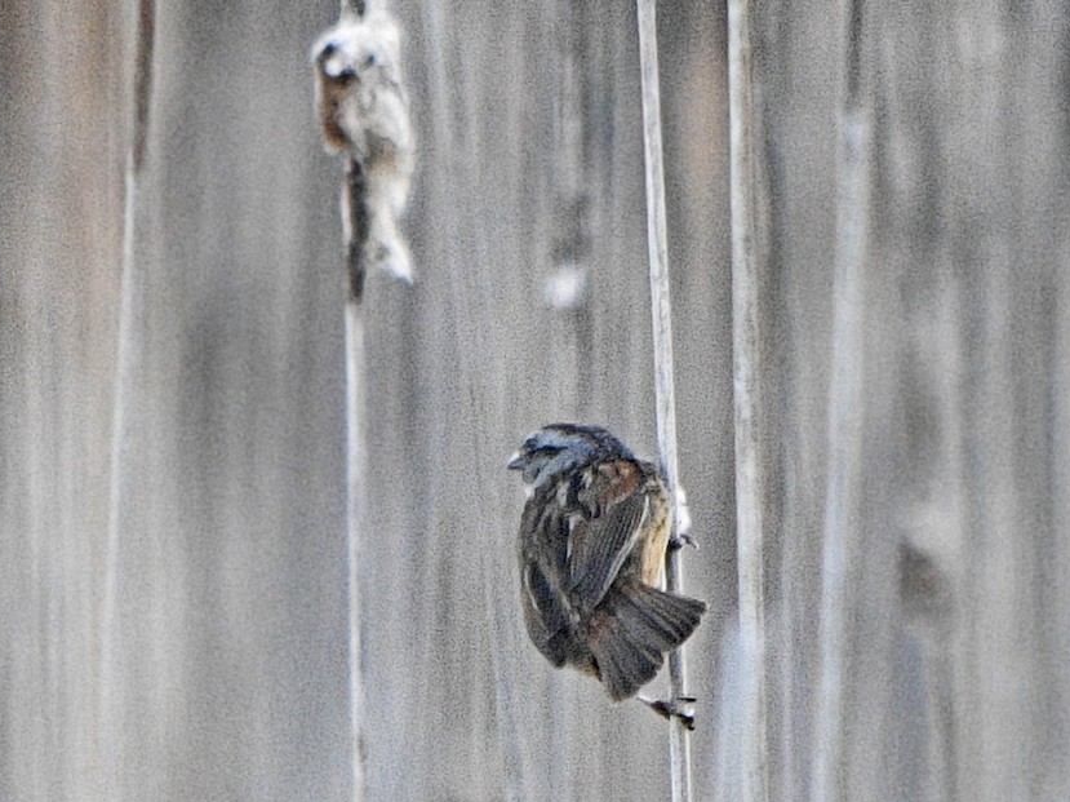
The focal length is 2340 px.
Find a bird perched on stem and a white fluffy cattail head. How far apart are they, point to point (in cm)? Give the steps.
Bird perched on stem: at (600, 559), depth ≈ 80.7 cm
White fluffy cattail head: at (368, 125), depth ≈ 89.0 cm
Offset in the image plane ≈ 19.0 cm
Depth offset = 89.0 - 80.7 = 8.3 cm
Distance = sqrt(offset in the image plane^2 + depth offset^2) = sqrt(19.0^2 + 8.3^2) = 20.7 cm
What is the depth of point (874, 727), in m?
0.909
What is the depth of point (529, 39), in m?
0.921
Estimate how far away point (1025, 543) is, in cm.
90.7
